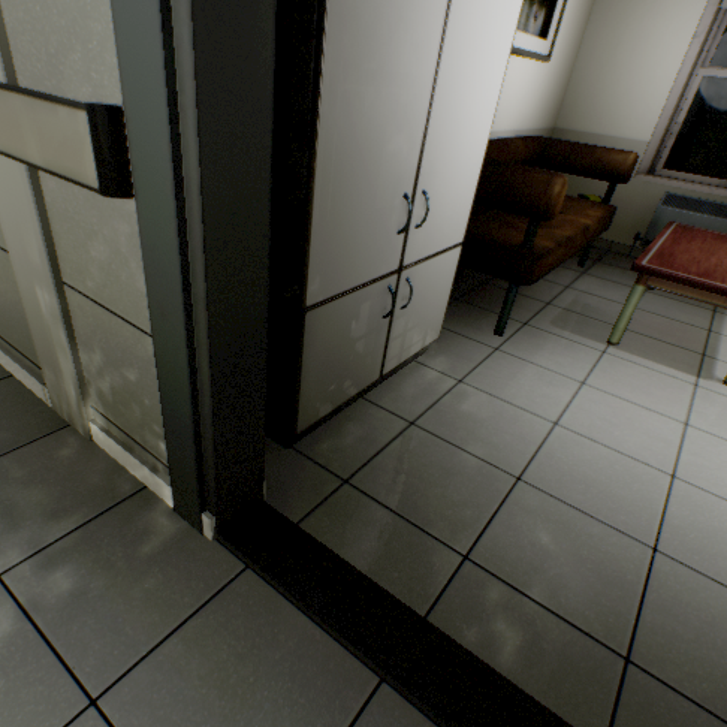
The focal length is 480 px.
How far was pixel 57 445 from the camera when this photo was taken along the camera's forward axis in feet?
5.73

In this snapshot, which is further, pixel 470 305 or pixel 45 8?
pixel 470 305

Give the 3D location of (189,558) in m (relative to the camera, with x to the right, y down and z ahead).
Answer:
(-0.54, 0.61, 1.42)

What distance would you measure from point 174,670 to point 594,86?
18.3 feet

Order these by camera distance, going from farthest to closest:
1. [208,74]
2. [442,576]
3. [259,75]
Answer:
[442,576], [259,75], [208,74]

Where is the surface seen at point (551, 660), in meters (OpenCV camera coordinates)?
(0.52, 0.83, 1.33)

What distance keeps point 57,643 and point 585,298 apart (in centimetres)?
387

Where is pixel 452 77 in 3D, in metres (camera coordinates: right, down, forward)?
(0.31, -1.00, 1.75)

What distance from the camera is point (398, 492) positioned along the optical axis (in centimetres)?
179

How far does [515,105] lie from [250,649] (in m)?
4.23

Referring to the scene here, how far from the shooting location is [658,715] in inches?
49.2

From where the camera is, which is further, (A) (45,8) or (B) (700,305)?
(B) (700,305)

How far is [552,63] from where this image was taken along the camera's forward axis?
4.30 meters

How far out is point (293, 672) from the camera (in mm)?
1193

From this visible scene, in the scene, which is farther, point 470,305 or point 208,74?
point 470,305

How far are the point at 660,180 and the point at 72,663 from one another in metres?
5.45

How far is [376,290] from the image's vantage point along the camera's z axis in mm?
1901

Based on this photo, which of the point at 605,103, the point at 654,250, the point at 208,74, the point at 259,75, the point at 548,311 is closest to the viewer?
the point at 208,74

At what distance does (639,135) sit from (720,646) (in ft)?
15.1

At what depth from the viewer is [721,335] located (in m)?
3.54

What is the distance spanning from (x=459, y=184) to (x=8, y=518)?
6.98 feet

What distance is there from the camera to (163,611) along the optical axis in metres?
1.27

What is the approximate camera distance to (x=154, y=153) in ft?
3.14
